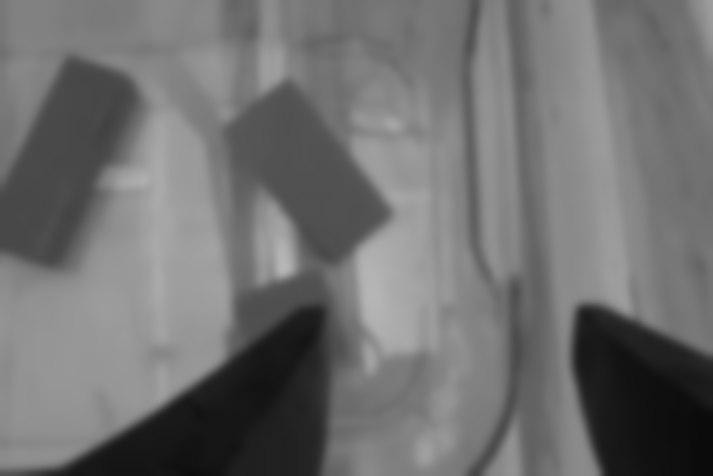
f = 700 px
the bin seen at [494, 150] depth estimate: 262 mm
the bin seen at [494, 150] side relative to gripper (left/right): right
